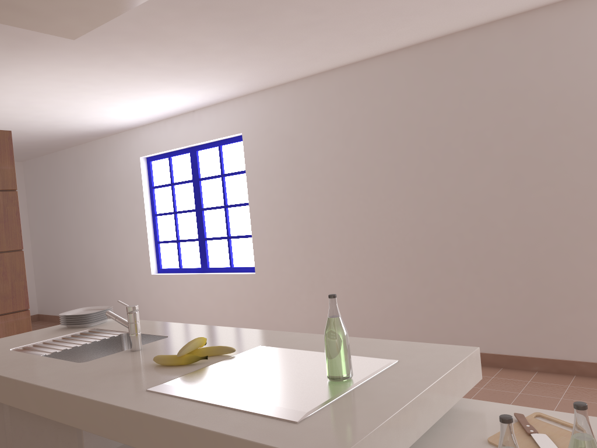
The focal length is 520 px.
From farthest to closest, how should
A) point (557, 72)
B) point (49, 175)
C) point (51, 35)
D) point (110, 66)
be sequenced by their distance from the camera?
point (49, 175)
point (110, 66)
point (557, 72)
point (51, 35)

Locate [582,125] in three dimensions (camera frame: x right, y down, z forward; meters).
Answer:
(1.86, -0.64, 3.39)

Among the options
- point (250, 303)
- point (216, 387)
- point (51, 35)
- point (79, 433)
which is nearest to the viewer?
point (216, 387)

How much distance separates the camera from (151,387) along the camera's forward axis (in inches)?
59.4

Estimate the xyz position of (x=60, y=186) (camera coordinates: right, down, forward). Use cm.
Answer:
(-343, -54, 746)

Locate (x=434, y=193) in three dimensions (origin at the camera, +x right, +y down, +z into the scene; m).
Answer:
(1.06, -0.23, 4.04)

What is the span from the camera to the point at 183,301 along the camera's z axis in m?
5.96

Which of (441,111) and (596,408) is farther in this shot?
(441,111)

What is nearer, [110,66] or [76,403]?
[76,403]

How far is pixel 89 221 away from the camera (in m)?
7.05

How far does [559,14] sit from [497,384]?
2498mm

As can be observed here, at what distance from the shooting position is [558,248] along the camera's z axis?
3524 mm

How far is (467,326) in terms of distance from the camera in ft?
13.0

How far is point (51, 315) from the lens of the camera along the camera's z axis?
788 cm

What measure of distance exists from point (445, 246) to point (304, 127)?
1694 mm

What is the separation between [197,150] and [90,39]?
252 centimetres

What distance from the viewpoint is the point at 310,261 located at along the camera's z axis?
482cm

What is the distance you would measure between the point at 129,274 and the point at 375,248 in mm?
3580

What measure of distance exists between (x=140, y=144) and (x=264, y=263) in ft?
7.66

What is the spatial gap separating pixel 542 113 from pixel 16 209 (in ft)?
11.8

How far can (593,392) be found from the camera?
3.18 metres

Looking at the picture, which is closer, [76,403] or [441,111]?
[76,403]

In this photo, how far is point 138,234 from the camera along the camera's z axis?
6402 millimetres
